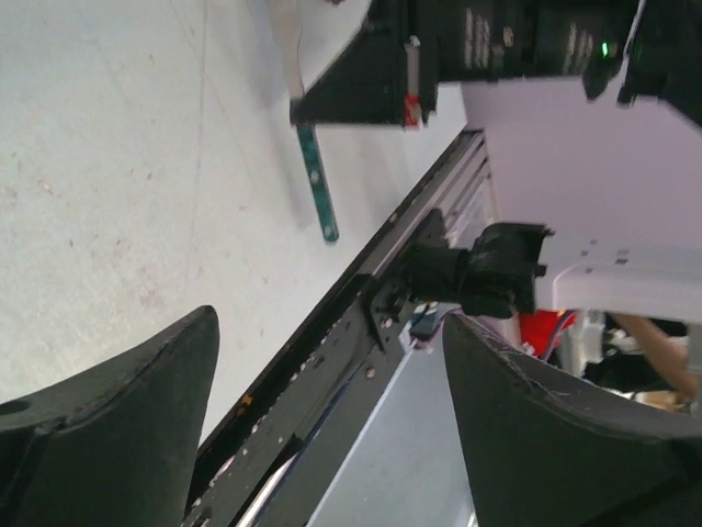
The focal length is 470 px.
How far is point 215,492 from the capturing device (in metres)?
0.32

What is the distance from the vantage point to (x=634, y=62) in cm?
25.6

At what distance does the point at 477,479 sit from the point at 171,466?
0.07m

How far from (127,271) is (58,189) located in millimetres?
57

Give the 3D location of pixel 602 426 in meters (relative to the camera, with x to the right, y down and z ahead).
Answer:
(0.034, 0.022, 0.064)

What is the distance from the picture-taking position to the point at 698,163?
0.63m

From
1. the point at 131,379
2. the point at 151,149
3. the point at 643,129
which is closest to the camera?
the point at 131,379

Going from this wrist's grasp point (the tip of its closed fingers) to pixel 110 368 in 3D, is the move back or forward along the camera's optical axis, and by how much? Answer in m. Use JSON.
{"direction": "back", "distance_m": 0.056}

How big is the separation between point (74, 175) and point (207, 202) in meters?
0.09

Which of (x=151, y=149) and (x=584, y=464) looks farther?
(x=151, y=149)

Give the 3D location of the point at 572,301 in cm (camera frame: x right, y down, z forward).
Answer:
(20.0, 3.4, 43.1)

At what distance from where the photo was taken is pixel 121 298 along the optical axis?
0.26 meters

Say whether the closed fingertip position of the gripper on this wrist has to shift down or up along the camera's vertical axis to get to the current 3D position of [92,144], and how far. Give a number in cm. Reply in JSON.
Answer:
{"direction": "up", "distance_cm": 8.2}

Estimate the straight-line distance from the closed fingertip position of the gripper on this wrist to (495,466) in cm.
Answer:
6.5

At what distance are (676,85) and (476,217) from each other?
1.544 ft

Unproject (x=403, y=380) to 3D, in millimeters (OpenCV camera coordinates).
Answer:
(60, 136, 548)

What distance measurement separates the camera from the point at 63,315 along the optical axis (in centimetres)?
23.8

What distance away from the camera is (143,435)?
0.09 metres

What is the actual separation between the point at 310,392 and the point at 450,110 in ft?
1.41

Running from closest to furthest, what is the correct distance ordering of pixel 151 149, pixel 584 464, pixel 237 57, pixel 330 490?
pixel 584 464 < pixel 151 149 < pixel 237 57 < pixel 330 490

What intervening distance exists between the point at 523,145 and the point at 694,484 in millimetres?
736

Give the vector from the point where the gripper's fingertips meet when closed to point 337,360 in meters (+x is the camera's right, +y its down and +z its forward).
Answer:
(-0.007, 0.072, 0.288)

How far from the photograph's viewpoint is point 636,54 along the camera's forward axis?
25.4 centimetres

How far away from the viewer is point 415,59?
11.13 inches

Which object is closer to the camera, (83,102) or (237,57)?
(83,102)

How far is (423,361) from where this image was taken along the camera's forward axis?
592 mm

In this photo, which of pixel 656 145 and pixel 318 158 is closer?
pixel 318 158
